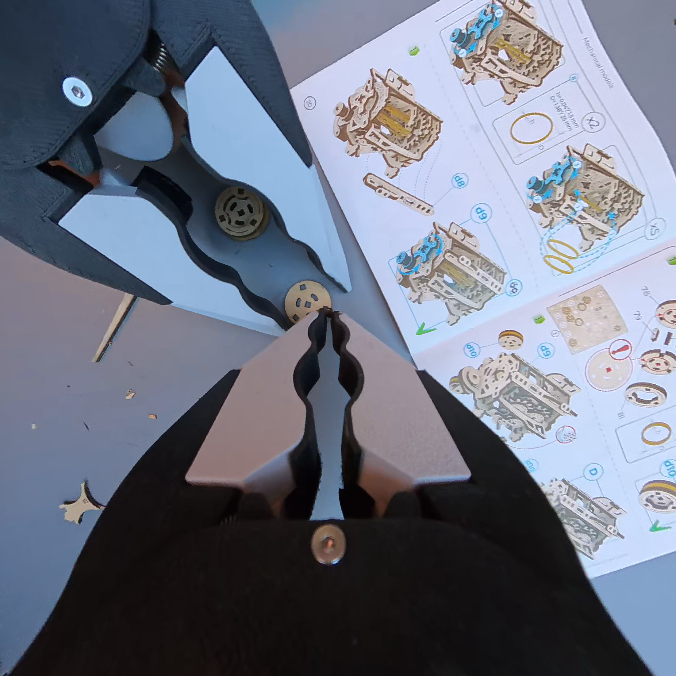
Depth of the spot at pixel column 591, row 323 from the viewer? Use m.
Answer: About 0.149 m.
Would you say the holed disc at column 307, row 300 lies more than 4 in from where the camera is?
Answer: Yes
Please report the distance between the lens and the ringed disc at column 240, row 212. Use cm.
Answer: 15.6 cm.
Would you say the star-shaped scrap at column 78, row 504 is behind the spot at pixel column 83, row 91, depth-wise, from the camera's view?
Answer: Yes
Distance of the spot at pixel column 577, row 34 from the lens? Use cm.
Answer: The camera is 14.2 cm from the spot at pixel column 577, row 34.
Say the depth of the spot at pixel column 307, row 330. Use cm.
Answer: The spot at pixel column 307, row 330 sits about 11.5 cm away.
